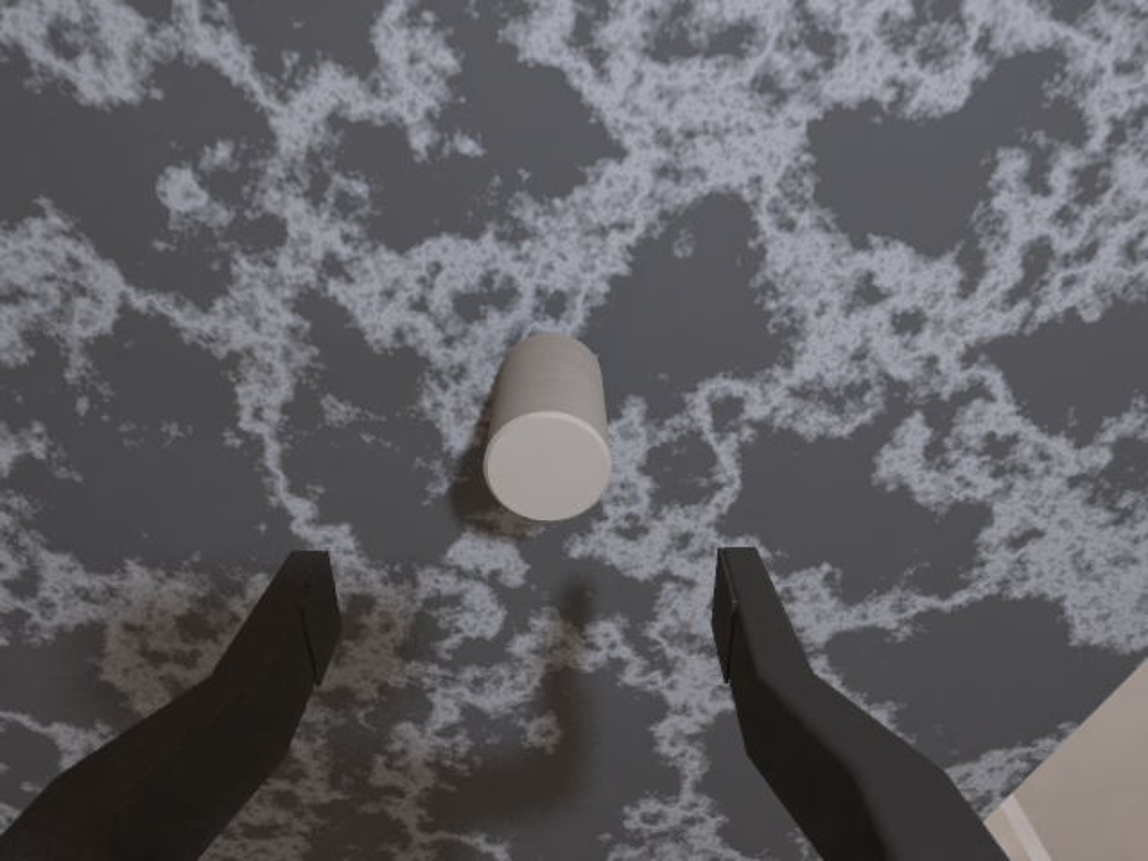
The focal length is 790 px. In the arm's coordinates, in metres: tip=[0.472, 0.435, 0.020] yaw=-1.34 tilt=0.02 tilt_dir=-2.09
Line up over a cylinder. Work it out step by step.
Cylinder: at (547, 431)
Spot straight below the gripper: (532, 468)
Error right in the image ≈ 0.003 m
Error up in the image ≈ 0.010 m
Image right, in the arm's axes = (cos(yaw), sin(yaw)) = (cos(-1.34), sin(-1.34)) = (0.229, -0.973)
Image up, in the arm's axes = (-sin(yaw), cos(yaw)) = (0.973, 0.229)
Move = error right × image right + error up × image up = 0.003 × (0.229, -0.973) + 0.010 × (0.973, 0.229) = (0.010, -0.001) m
New position = tip + move = (0.472, 0.435) + (0.010, -0.001) = (0.482, 0.434) m
Distance to move = √(0.010² + (-0.001)²) = 0.010 m
Lined up already (within 0.02 m)? 0.010 < 0.02, so yes
